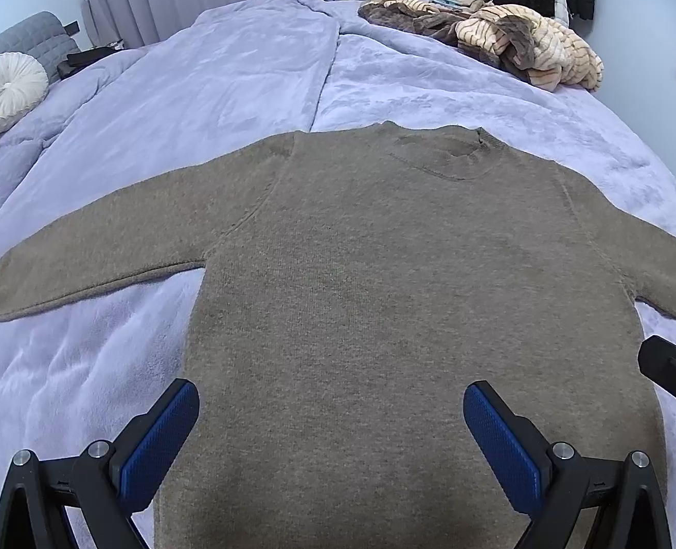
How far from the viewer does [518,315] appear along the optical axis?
21.6cm

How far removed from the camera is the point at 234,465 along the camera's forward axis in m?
0.160

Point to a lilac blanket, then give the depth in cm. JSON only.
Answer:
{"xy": [203, 93], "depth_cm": 41.5}

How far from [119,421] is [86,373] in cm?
5.4

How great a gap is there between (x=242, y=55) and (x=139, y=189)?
448 mm

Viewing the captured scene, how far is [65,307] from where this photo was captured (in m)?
0.220

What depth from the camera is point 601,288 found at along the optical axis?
0.226 metres

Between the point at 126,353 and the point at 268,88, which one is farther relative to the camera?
the point at 268,88

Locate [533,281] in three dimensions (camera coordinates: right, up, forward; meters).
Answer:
(0.165, -0.004, 0.231)

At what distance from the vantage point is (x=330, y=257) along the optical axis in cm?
24.6

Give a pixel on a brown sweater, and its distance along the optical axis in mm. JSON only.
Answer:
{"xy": [377, 299], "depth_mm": 229}

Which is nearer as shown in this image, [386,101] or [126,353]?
[126,353]

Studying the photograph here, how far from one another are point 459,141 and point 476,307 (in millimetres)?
207

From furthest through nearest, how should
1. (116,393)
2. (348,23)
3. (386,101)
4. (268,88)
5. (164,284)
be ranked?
(348,23) > (268,88) > (386,101) > (164,284) > (116,393)

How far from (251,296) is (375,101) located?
31.5cm

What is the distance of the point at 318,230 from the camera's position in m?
0.258

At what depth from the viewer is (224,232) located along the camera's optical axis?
256mm

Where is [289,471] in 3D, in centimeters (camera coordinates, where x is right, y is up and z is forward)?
(-2.8, -11.6, 16.0)

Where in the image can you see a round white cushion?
(5, 91)

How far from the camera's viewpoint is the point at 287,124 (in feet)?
1.191
